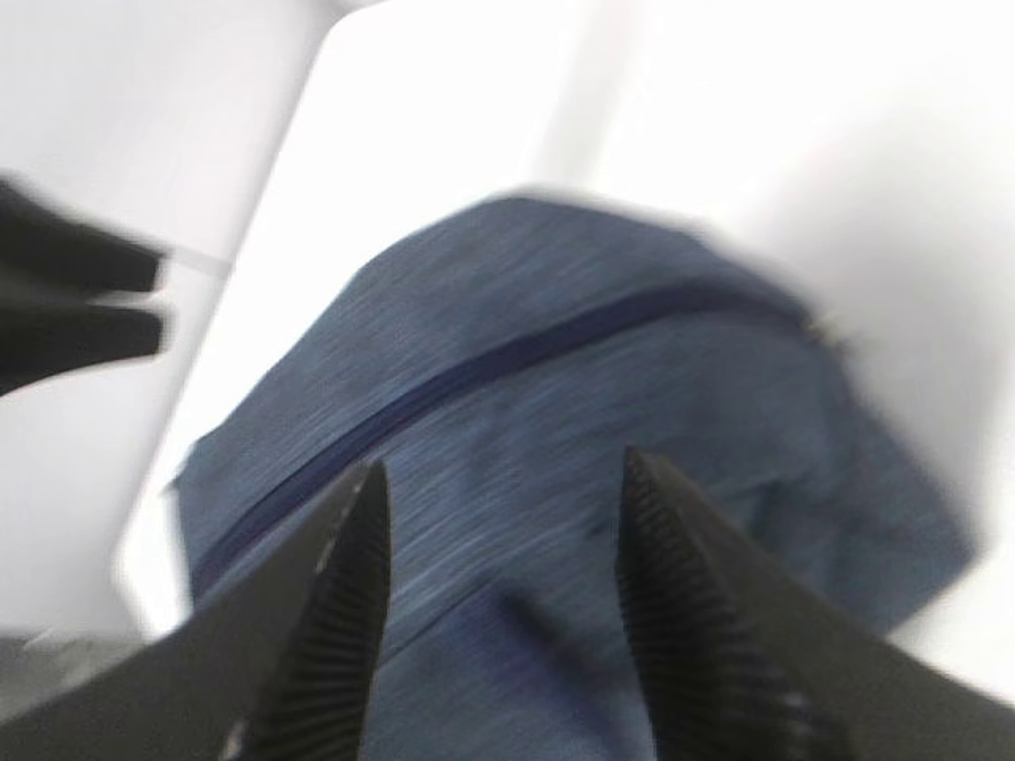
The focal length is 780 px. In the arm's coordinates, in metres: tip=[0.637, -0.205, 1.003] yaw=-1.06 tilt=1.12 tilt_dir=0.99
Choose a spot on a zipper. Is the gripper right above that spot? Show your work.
Zipper: at (476, 382)
Where the gripper would land: (957, 650)
Error right in the image ≈ -0.042 m
Error up in the image ≈ 0.051 m
Image right, in the arm's axes = (cos(yaw), sin(yaw)) = (cos(-1.06), sin(-1.06)) = (0.489, -0.872)
Image up, in the arm's axes = (-sin(yaw), cos(yaw)) = (0.872, 0.489)
Move = error right × image right + error up × image up = -0.042 × (0.489, -0.872) + 0.051 × (0.872, 0.489) = (0.024, 0.062) m
New position = tip + move = (0.637, -0.205) + (0.024, 0.062) = (0.661, -0.143) m
Length of the move = √(0.024² + 0.062²) = 0.066 m
Lined up (within 0.02 m)? 0.066 ≥ 0.02, so no
